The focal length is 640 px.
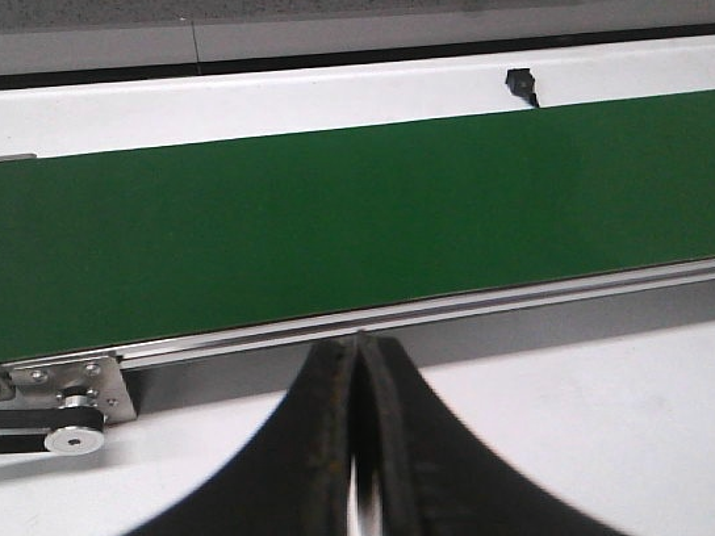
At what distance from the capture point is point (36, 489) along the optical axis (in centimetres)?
34.4

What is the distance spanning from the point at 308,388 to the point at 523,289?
0.276 m

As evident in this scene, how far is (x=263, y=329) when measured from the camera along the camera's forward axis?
0.334 m

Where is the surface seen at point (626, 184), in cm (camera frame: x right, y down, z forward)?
(17.0, -5.3, 41.0)

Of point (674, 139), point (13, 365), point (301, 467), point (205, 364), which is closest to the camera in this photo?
point (301, 467)

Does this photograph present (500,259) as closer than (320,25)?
Yes

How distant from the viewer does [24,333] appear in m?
0.323

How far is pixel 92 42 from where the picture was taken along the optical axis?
54.2cm

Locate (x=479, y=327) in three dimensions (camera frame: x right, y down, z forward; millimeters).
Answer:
(79, 39, 422)

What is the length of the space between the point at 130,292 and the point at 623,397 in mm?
291

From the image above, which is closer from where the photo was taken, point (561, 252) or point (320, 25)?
point (561, 252)

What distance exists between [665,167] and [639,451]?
0.591 ft

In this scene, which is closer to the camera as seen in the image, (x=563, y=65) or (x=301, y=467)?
(x=301, y=467)

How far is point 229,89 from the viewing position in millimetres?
570

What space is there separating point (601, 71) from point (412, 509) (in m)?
0.629

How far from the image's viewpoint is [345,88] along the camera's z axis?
0.580 metres

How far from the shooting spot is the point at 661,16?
0.637 m

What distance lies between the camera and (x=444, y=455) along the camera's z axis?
0.260ft

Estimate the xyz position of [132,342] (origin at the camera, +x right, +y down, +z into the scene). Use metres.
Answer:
(-0.112, 0.037, 0.324)

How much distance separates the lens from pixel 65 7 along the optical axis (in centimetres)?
50.6

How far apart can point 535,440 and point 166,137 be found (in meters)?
0.362

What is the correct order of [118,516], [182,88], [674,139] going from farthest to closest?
1. [182,88]
2. [674,139]
3. [118,516]

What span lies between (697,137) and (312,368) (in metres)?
0.426
